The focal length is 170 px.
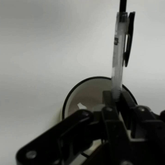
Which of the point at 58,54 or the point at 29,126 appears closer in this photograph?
the point at 29,126

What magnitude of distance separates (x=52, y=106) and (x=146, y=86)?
0.590 feet

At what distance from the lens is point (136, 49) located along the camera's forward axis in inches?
13.12

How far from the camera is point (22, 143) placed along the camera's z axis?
0.24 m

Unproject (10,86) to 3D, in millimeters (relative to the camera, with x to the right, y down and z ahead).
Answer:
(-109, 7, 259)

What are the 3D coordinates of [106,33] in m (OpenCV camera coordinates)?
(0.047, -0.095, 0.325)

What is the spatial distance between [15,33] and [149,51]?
25.5cm

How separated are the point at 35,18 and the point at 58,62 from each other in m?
0.09

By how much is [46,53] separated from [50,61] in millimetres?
15

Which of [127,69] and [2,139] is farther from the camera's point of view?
[127,69]

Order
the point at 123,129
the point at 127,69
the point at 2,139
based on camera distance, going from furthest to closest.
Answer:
the point at 127,69 > the point at 2,139 > the point at 123,129

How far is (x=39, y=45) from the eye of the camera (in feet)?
0.94

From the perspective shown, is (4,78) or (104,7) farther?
(104,7)

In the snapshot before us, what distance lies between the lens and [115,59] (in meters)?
0.15

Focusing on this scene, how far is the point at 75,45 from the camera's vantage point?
303 mm

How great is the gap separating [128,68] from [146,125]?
0.747 feet

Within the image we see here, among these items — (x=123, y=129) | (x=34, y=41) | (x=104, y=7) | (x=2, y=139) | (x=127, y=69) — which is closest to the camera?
(x=123, y=129)

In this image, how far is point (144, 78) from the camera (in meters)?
0.32

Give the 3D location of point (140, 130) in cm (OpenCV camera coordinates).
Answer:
(3.8, 3.2, 11.0)

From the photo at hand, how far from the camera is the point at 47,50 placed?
288mm

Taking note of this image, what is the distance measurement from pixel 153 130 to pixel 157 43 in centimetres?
30.0

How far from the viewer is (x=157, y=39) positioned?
1.153ft

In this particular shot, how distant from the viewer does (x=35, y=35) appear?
290 millimetres
